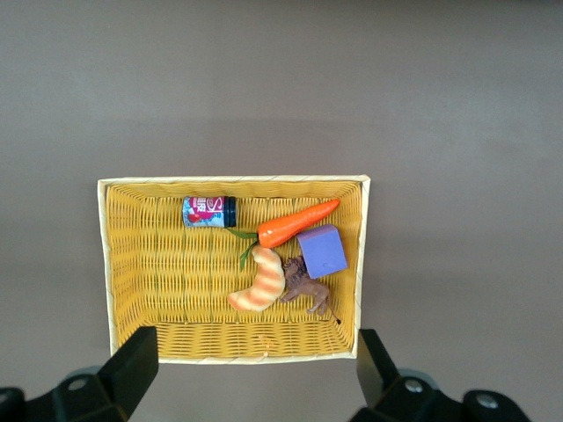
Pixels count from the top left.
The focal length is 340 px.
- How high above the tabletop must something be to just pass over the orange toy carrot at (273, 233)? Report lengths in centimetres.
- 3.7 centimetres
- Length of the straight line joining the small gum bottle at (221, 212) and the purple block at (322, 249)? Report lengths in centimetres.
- 16.1 centimetres
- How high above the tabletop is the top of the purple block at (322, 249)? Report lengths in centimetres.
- 6.2 centimetres
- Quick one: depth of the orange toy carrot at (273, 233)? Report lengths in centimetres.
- 52.9 centimetres
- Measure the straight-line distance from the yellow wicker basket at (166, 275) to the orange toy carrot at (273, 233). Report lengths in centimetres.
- 19.6 centimetres
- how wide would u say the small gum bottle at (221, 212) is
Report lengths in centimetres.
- 4.4 centimetres
